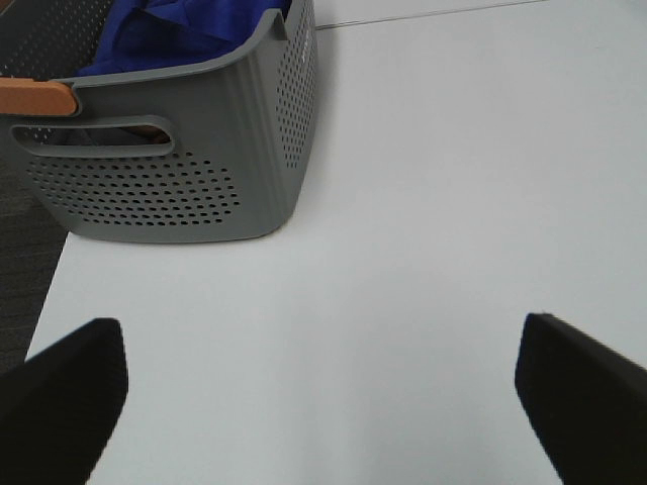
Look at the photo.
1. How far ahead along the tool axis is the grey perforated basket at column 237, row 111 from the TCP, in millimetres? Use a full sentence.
To be level with the grey perforated basket at column 237, row 111, the gripper must still advance 250 millimetres.
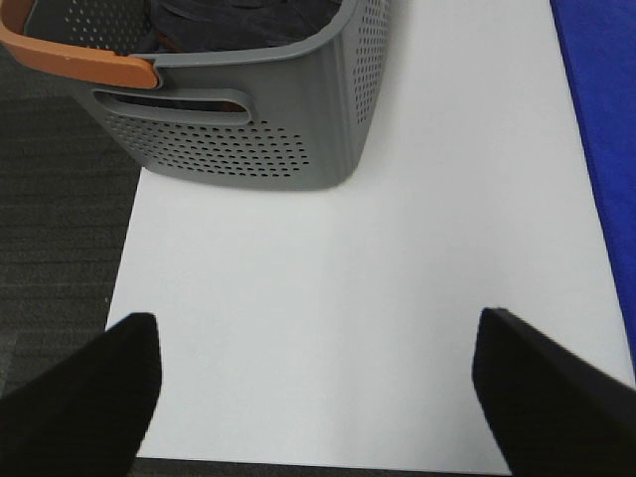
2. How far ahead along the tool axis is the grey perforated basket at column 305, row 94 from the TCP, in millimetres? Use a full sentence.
To be level with the grey perforated basket at column 305, row 94, the gripper must still advance 236 millimetres.
